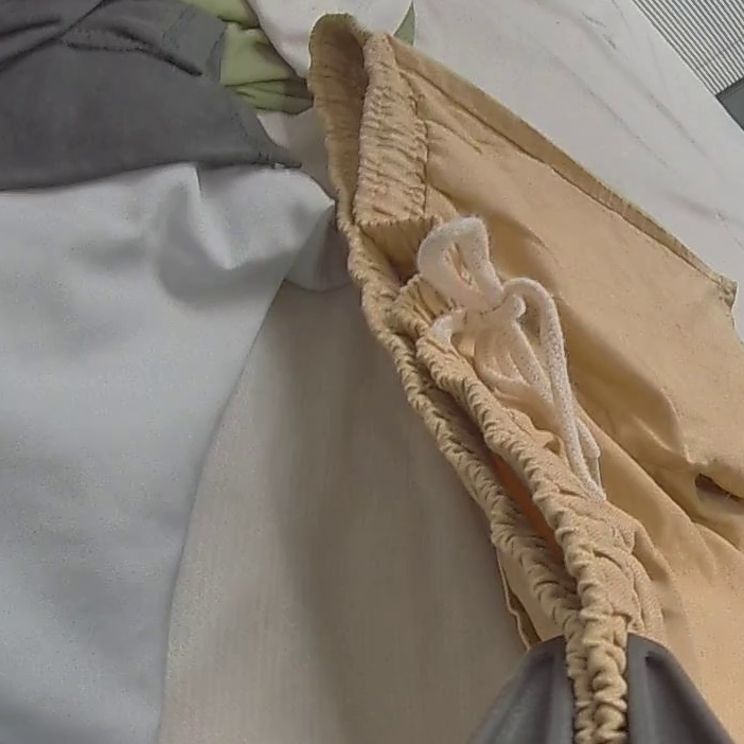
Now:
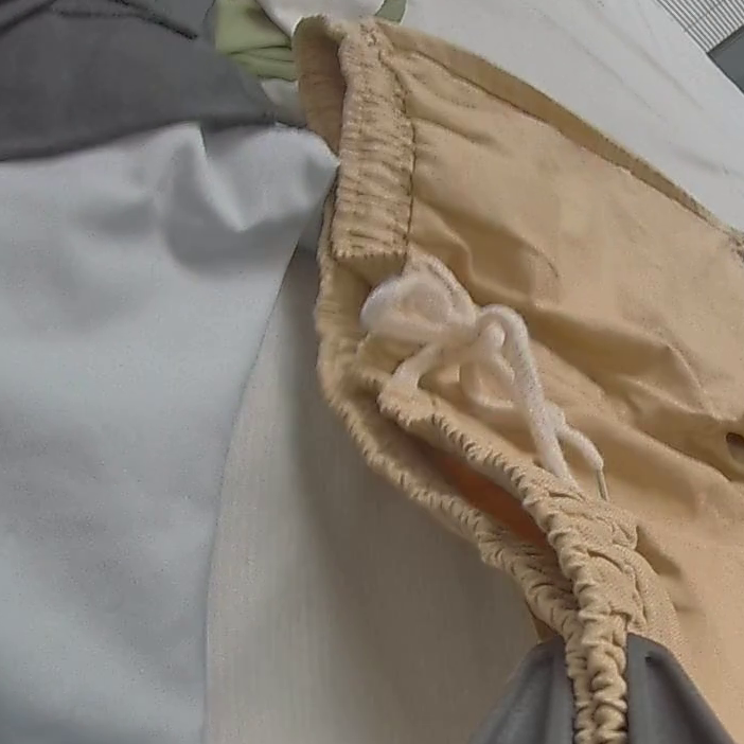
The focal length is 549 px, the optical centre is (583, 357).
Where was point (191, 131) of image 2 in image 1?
[187, 171]
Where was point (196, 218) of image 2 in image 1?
[187, 256]
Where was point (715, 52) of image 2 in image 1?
[725, 94]
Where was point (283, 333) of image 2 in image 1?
[262, 365]
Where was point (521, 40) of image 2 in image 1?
[526, 79]
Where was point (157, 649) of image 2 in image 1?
[122, 653]
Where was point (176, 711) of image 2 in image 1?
[135, 711]
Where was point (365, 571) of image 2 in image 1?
[320, 597]
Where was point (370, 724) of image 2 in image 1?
[313, 739]
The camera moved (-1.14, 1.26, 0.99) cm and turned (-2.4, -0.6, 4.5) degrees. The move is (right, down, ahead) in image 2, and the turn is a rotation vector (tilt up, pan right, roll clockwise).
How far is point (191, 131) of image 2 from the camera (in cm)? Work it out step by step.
In image 1: (187, 171)
Lens distortion: too large to triangulate
Depth by eye: about 13.6 cm
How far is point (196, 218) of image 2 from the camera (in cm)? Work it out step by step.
In image 1: (187, 256)
Lens distortion: too large to triangulate
Depth by eye: about 14.0 cm
